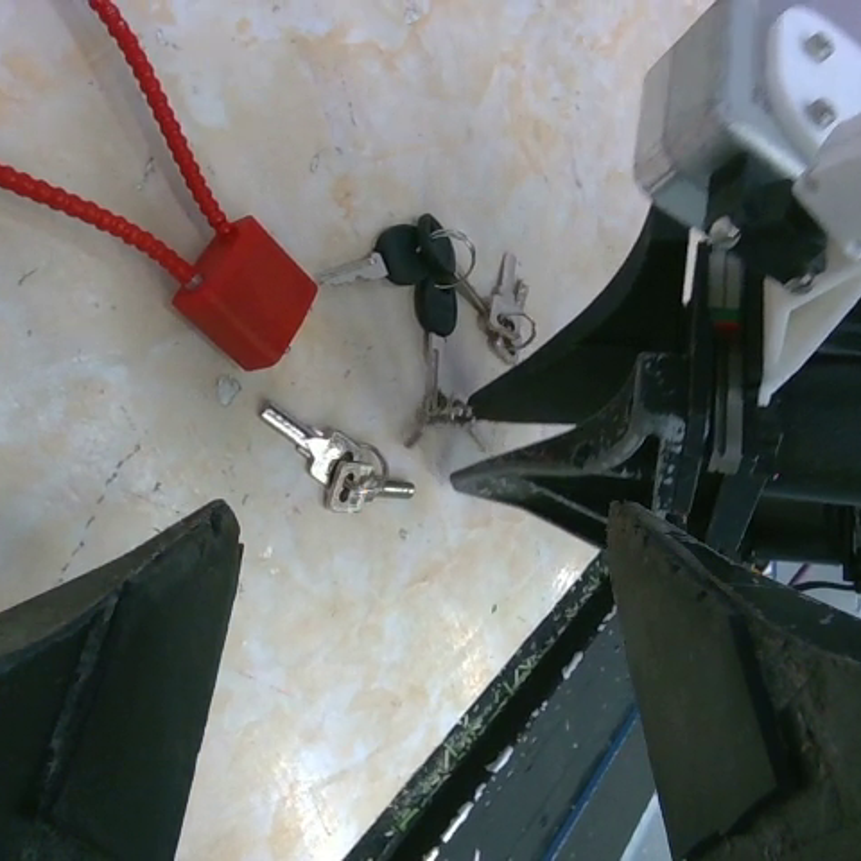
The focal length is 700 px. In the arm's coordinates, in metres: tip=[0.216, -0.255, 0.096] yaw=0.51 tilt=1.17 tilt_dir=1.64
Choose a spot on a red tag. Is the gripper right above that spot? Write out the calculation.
Red tag: at (253, 296)
Going straight down, the gripper lands at: (225, 519)
Offset right in the image: about -0.007 m (measured parallel to the ground, though from here the point appears right of the landing spot)
Offset up in the image: about 0.062 m
Image right, in the arm's axes = (cos(yaw), sin(yaw)) = (cos(0.51), sin(0.51)) = (0.873, 0.488)
Image up, in the arm's axes = (-sin(yaw), cos(yaw)) = (-0.488, 0.873)
Move = offset right * image right + offset up * image up = -0.007 * (0.873, 0.488) + 0.062 * (-0.488, 0.873) = (-0.036, 0.051) m
Goal = tip + move = (0.216, -0.255) + (-0.036, 0.051) = (0.180, -0.204) m
Distance to move = sqrt((-0.036)^2 + 0.051^2) = 0.062 m
Lined up (within 0.02 m)? 0.062 >= 0.02, so no
